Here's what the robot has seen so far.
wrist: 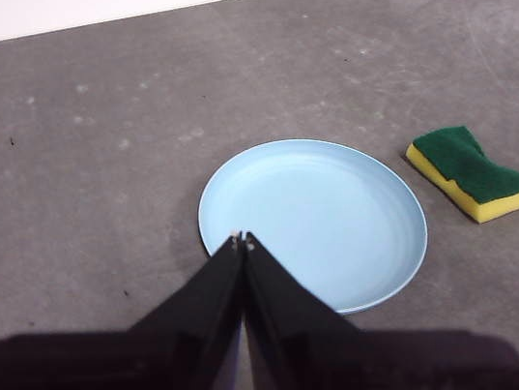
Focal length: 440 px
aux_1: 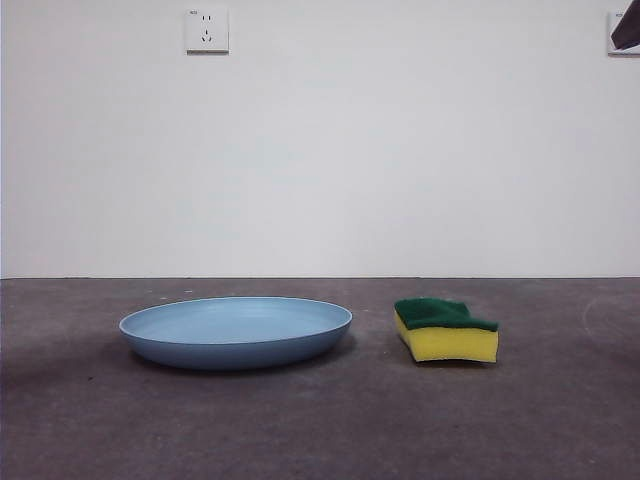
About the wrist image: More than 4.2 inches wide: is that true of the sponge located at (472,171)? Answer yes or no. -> No
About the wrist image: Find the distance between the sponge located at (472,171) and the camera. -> 17.1 inches
